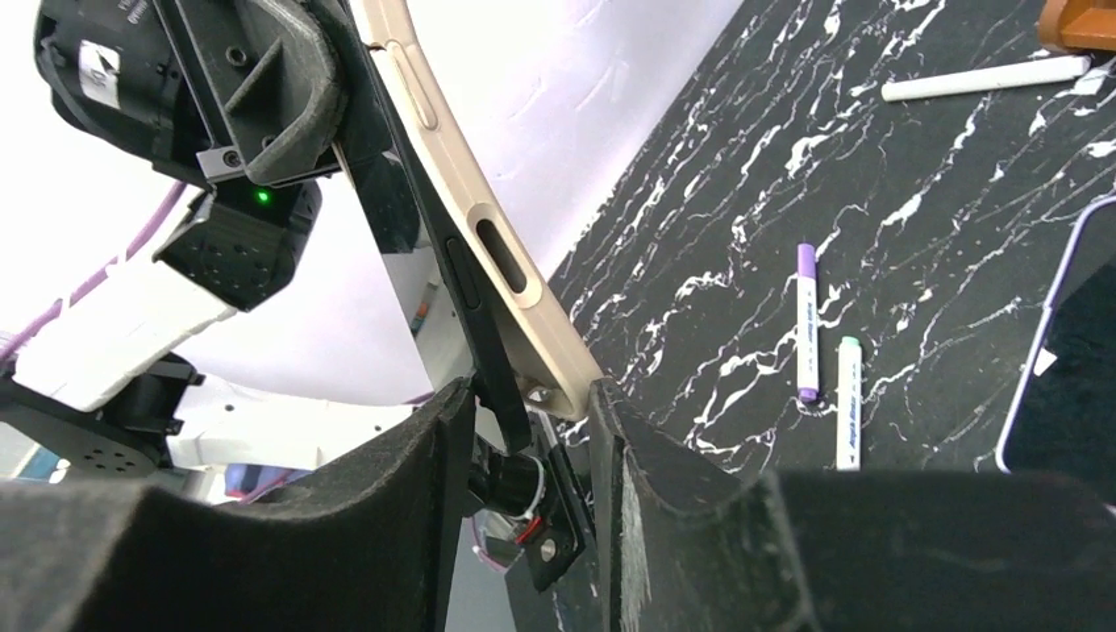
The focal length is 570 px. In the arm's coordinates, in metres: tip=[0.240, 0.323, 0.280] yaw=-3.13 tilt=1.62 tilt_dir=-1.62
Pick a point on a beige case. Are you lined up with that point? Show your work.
Beige case: at (556, 368)
Where the gripper would land if lowered vertically: (528, 389)
Error right in the image ~ 0.016 m
Error up in the image ~ -0.005 m (measured parallel to the ground, though from here the point appears above the landing spot)
Image right, in the arm's axes = (cos(yaw), sin(yaw)) = (cos(-3.13), sin(-3.13)) = (-1.000, -0.012)
Image up, in the arm's axes = (-sin(yaw), cos(yaw)) = (0.012, -1.000)
Move = error right * image right + error up * image up = 0.016 * (-1.000, -0.012) + (-0.005) * (0.012, -1.000) = (-0.016, 0.005) m
Target = tip + move = (0.240, 0.323) + (-0.016, 0.005) = (0.224, 0.328) m
Length of the move = sqrt((-0.016)**2 + 0.005**2) = 0.017 m
Lined up (within 0.02 m)? 0.017 < 0.02, so yes
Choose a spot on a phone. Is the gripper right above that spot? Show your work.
Phone: at (1060, 428)
Where the gripper would land if lowered vertically: (528, 389)
Error right in the image ~ 0.069 m
Error up in the image ~ 0.052 m (measured parallel to the ground, though from here the point appears below the landing spot)
Image right, in the arm's axes = (cos(yaw), sin(yaw)) = (cos(-3.13), sin(-3.13)) = (-1.000, -0.012)
Image up, in the arm's axes = (-sin(yaw), cos(yaw)) = (0.012, -1.000)
Move = error right * image right + error up * image up = 0.069 * (-1.000, -0.012) + 0.052 * (0.012, -1.000) = (-0.068, -0.053) m
Target = tip + move = (0.240, 0.323) + (-0.068, -0.053) = (0.172, 0.270) m
Length of the move = sqrt((-0.068)**2 + (-0.053)**2) = 0.086 m
Lined up (within 0.02 m)? 0.086 >= 0.02, so no
